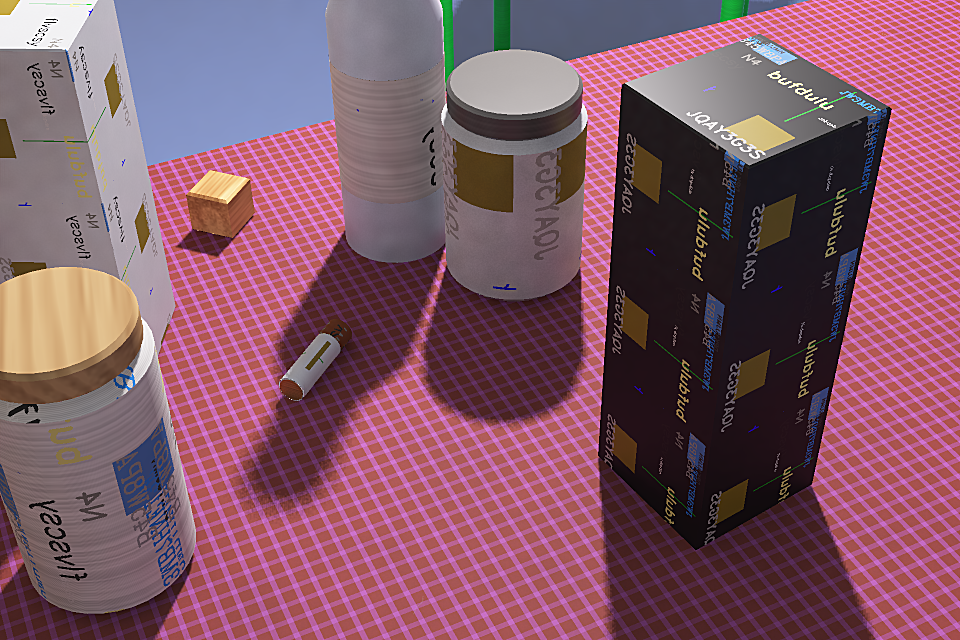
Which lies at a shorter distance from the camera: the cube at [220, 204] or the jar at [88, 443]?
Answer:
The jar is closer to the camera.
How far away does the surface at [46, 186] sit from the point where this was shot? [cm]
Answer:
It's roughly 59.1cm from the lens.
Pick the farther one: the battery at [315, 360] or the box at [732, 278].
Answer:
Looks like the battery.
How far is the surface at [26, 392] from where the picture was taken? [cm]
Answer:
Estimated at 47.9cm.
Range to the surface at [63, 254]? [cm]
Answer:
61.5cm or so.
